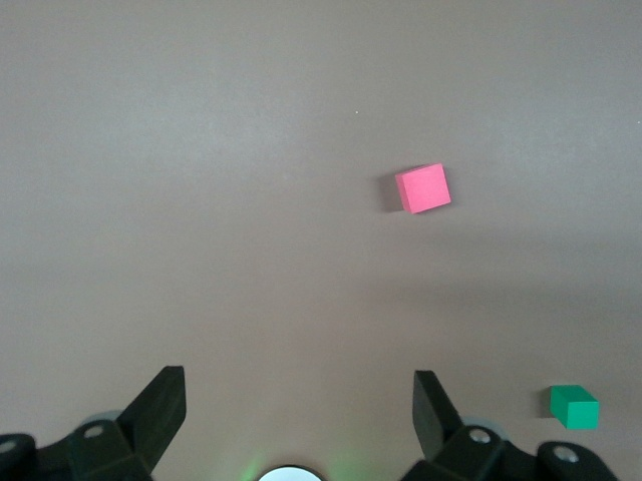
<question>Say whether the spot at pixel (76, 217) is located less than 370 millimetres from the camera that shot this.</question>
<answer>No</answer>
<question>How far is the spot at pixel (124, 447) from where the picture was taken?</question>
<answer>About 9.9 centimetres</answer>
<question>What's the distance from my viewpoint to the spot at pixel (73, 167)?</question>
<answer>About 63.1 centimetres</answer>
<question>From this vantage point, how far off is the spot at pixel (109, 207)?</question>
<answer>About 64.1 centimetres</answer>
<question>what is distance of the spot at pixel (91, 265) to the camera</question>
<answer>About 65.9 centimetres</answer>
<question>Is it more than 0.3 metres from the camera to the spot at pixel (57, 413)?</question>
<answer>Yes</answer>
